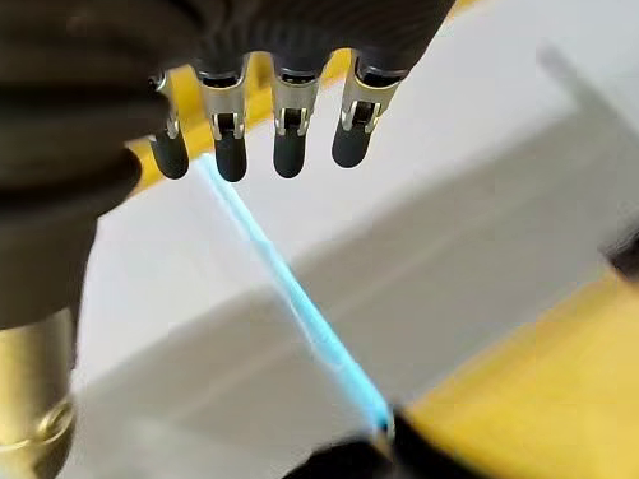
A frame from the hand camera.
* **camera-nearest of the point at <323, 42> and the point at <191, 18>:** the point at <191, 18>
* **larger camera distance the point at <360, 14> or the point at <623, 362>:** the point at <623, 362>
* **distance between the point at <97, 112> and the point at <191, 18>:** 3.2cm
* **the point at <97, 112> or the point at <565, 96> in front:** the point at <97, 112>
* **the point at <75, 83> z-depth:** 7.5cm
